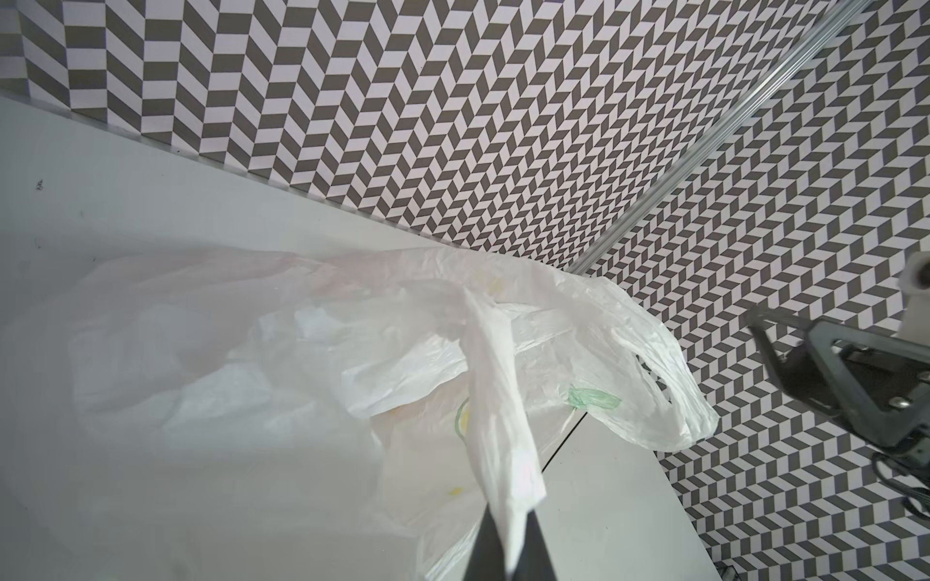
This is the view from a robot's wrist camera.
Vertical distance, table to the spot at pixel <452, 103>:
20 cm
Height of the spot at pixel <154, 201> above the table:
0 cm
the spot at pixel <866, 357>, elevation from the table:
36 cm
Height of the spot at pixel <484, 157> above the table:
16 cm
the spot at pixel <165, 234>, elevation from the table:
0 cm
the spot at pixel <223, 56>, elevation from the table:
11 cm
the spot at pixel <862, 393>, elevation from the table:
34 cm
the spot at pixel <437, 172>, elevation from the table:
10 cm
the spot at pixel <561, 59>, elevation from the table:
34 cm
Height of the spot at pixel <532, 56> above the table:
31 cm
